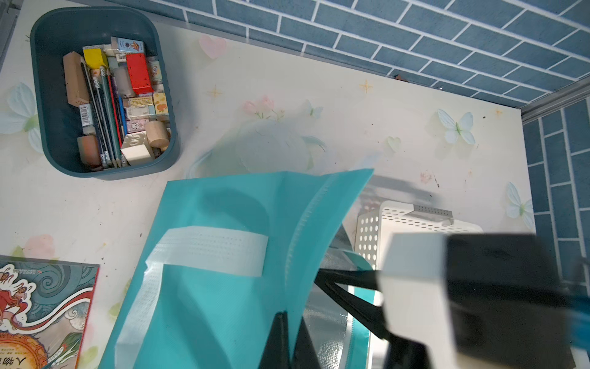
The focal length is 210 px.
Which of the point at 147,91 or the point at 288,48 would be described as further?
the point at 288,48

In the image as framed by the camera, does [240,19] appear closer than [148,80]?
No

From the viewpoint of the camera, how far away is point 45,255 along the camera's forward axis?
304 millimetres

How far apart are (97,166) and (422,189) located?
606 mm

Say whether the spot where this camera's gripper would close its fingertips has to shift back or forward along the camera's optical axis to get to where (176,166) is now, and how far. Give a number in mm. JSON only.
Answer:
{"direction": "forward", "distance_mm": 263}

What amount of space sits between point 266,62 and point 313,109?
133mm

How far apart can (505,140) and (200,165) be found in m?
0.741

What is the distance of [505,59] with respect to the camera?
1.459ft

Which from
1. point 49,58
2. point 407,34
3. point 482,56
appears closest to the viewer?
point 49,58

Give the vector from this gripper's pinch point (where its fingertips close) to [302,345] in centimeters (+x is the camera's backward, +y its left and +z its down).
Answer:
(2.5, -0.5, -0.3)

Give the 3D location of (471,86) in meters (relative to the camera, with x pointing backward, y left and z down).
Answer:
(-0.524, -0.465, -0.265)

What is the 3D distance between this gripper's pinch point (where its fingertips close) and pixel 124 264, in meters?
0.344

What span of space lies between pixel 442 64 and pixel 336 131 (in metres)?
0.295

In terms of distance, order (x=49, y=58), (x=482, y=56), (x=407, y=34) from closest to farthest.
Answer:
(x=49, y=58), (x=407, y=34), (x=482, y=56)

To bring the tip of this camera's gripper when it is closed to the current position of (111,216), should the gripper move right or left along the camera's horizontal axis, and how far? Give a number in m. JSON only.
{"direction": "left", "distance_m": 0.281}

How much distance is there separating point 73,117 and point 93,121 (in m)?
0.031

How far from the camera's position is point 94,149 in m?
0.316

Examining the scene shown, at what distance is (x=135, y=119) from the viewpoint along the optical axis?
339mm

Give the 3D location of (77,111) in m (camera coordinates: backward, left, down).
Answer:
(-0.334, 0.341, -0.131)

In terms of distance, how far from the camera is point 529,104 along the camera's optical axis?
557 mm

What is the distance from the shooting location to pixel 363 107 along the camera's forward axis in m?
0.459

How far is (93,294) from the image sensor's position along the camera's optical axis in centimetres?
30.6

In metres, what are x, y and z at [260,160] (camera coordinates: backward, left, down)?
(-0.391, 0.054, -0.065)

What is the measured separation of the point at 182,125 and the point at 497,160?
731mm

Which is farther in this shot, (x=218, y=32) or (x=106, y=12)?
(x=218, y=32)

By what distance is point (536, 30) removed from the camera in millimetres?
384

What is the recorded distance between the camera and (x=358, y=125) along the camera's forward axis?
0.449 m
